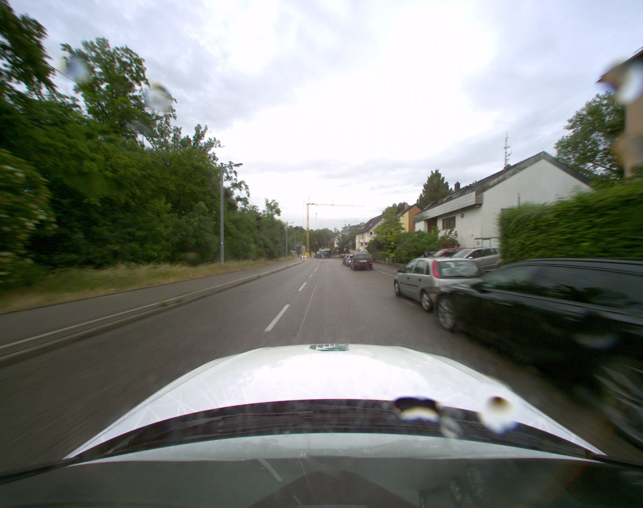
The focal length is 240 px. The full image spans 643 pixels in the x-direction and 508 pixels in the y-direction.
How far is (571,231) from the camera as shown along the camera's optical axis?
7.03 meters

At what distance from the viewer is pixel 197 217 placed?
61.8 feet

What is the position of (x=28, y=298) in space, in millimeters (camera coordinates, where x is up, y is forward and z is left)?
(-1394, 7356, 9098)

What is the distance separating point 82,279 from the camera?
9.81 metres

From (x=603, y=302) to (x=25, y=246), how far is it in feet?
44.1

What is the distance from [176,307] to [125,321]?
5.77ft

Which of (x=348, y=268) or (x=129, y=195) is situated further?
(x=348, y=268)

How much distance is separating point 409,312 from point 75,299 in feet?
33.1

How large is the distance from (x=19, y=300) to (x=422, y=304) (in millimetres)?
11261

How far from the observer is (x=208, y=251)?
66.0 ft

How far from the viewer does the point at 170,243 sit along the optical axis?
54.4 ft

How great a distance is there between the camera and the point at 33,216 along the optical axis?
8.35 meters

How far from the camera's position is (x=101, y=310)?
21.0 ft

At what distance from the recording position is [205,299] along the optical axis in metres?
8.66

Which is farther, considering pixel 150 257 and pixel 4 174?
pixel 150 257

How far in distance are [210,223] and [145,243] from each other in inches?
272

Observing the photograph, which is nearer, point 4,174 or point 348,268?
point 4,174

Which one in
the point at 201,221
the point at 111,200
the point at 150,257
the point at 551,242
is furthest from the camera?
the point at 201,221

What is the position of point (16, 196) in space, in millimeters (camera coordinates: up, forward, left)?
(1732, 7459, 9597)

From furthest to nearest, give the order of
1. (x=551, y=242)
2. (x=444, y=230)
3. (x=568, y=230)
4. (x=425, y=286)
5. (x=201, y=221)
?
1. (x=444, y=230)
2. (x=201, y=221)
3. (x=551, y=242)
4. (x=568, y=230)
5. (x=425, y=286)

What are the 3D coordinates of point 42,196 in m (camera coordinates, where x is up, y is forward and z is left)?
(1.79, 7.71, 9.08)

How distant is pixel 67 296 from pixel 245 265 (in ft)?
55.1

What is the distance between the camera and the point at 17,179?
6801mm
